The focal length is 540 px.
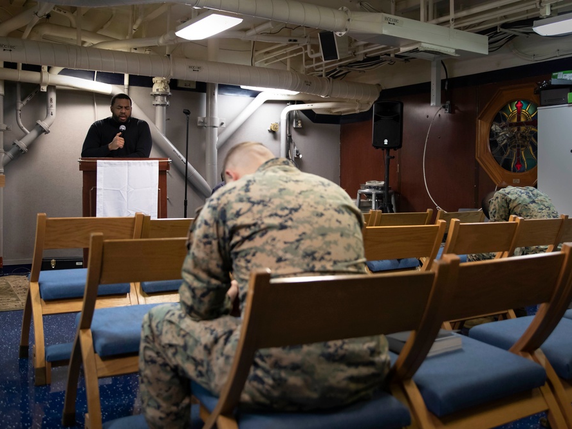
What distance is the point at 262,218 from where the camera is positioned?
48.8 inches

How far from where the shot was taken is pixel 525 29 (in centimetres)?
563

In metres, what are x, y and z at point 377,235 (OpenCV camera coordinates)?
(0.40, 0.09, 2.35)

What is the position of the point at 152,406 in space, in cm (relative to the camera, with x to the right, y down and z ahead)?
(-35, 50, 140)

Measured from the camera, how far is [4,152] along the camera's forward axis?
6.17m

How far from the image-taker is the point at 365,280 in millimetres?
1098

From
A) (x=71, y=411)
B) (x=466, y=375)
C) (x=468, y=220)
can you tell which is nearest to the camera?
(x=466, y=375)

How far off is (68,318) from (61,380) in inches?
51.3

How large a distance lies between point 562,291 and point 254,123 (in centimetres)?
705

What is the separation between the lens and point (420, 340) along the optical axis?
127 centimetres

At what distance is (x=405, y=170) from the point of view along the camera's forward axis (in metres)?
7.80

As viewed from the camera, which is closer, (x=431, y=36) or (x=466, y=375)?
(x=466, y=375)

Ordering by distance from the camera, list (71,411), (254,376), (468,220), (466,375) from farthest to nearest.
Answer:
1. (468,220)
2. (71,411)
3. (466,375)
4. (254,376)

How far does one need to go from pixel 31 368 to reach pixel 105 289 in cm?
64

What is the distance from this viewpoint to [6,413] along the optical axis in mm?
2182

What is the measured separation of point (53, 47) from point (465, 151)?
16.4 feet

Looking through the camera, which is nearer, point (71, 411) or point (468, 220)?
point (71, 411)

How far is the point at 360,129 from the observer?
340 inches

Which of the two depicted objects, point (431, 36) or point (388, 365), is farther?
point (431, 36)

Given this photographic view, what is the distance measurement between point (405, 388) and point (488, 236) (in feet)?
4.82

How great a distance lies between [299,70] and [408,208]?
8.98 feet

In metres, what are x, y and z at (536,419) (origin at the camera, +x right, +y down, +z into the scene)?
(1.02, 0.84, 2.18)

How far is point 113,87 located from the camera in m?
6.83
